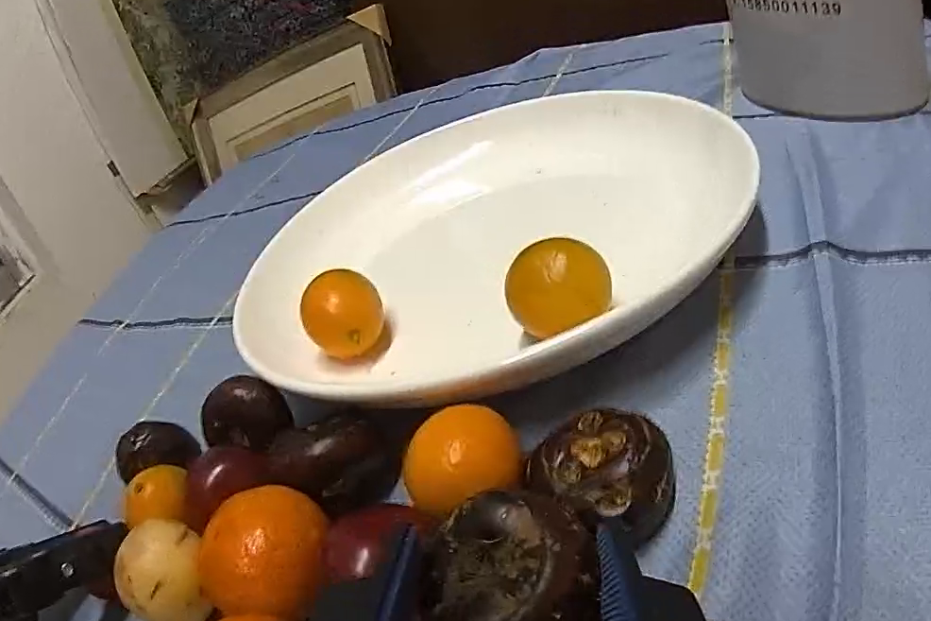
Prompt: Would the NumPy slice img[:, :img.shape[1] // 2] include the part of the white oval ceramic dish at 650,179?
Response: No.

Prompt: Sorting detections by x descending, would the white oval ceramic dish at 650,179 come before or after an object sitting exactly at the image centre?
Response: Before.

